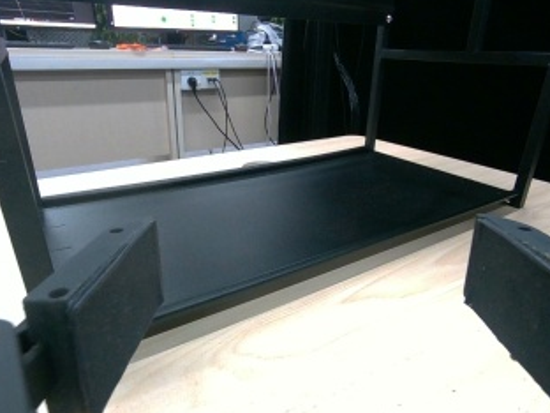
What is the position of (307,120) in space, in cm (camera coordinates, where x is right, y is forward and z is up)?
(12.8, 149.4, 33.3)

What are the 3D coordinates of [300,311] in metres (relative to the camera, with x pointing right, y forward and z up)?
(0.014, 0.209, -0.057)

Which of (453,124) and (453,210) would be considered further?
(453,124)

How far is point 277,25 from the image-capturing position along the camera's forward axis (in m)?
1.90

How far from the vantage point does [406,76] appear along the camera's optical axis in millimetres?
1151

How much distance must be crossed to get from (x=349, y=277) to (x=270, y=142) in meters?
1.72

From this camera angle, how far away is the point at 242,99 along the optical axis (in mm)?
1748

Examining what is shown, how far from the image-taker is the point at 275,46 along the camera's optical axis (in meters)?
1.83

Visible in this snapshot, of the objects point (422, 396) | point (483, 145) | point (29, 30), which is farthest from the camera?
point (29, 30)

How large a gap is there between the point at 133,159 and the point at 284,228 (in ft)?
4.65

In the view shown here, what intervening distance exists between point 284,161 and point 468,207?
17.3 centimetres

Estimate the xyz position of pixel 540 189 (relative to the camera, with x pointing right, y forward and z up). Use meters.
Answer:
(0.294, 0.415, 0.019)

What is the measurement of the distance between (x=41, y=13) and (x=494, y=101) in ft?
5.51

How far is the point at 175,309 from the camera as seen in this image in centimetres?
18.9

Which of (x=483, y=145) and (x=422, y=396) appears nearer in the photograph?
(x=422, y=396)

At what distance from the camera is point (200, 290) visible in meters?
0.21

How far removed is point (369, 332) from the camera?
0.636 ft

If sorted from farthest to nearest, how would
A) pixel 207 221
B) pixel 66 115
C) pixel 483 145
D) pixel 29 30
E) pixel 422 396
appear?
pixel 29 30 → pixel 66 115 → pixel 483 145 → pixel 207 221 → pixel 422 396

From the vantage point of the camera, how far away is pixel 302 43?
150.1cm

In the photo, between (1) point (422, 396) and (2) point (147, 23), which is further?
(2) point (147, 23)

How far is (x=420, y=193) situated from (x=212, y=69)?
56.61 inches

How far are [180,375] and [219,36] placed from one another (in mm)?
2022

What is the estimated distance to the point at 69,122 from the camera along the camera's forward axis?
4.396ft
